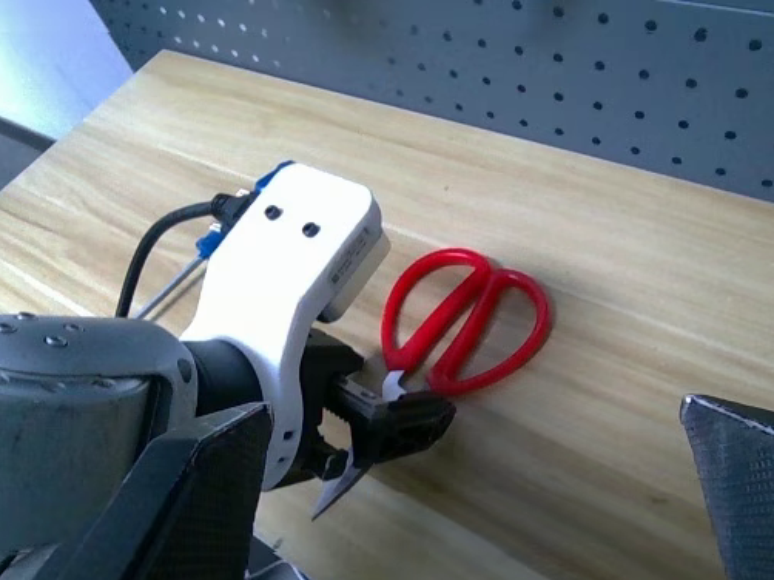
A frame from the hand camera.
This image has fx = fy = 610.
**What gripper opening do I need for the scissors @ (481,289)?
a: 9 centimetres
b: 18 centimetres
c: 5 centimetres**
a

